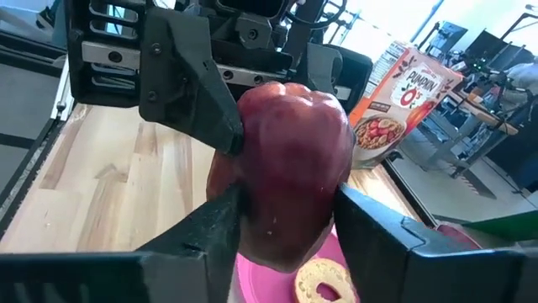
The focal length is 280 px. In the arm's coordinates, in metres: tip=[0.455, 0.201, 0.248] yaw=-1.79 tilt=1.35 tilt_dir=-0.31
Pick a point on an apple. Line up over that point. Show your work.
Apple: at (290, 172)
Where the gripper would land: (295, 197)
Gap right in the image: about -0.009 m
Gap up in the image: about -0.004 m
Image right, in the arm's axes = (cos(yaw), sin(yaw)) = (cos(-1.79), sin(-1.79)) = (-0.217, -0.976)
Image up, in the arm's axes = (-sin(yaw), cos(yaw)) = (0.976, -0.217)
Move = gap right * image right + gap up * image up = -0.009 * (-0.217, -0.976) + (-0.004) * (0.976, -0.217) = (-0.002, 0.010) m
Target = tip + move = (0.455, 0.201) + (-0.002, 0.010) = (0.453, 0.211) m
Length of the move = sqrt((-0.002)^2 + 0.010^2) = 0.010 m
Already lined up (within 0.02 m)? 0.010 < 0.02, so yes
